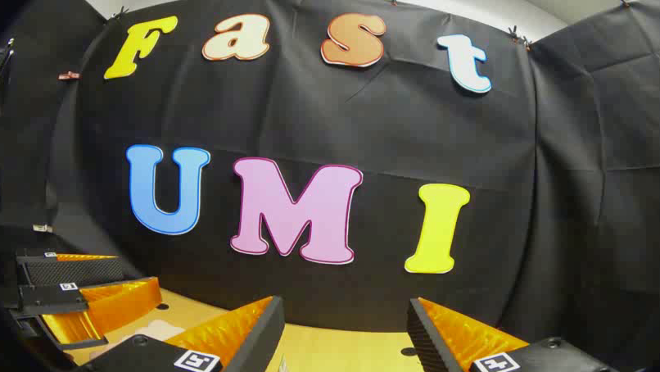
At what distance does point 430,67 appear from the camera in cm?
73.6

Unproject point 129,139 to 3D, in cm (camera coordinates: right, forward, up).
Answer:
(-69.6, 69.8, 17.7)

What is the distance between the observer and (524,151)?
737 mm

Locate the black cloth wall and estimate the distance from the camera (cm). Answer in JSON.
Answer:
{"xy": [558, 208], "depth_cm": 63.8}

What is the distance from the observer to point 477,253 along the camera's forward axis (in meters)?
0.727

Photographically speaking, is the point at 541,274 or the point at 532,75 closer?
the point at 541,274

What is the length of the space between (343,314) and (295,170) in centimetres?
53.0

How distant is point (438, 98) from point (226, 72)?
68.3 centimetres

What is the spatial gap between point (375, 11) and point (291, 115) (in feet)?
1.904

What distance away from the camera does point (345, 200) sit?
0.714 metres

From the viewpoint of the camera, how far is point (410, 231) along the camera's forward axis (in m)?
0.725

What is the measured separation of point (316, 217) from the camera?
2.346 ft

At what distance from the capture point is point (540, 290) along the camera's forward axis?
2.047 feet

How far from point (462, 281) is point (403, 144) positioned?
538 mm

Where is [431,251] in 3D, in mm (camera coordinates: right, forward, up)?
(305, 725, -227)

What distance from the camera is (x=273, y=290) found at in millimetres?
743

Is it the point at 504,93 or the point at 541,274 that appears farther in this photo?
the point at 504,93
